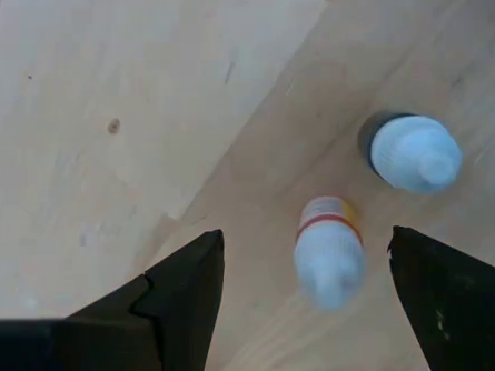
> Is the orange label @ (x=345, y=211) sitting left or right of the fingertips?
Right
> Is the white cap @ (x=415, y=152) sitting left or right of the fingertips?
Right
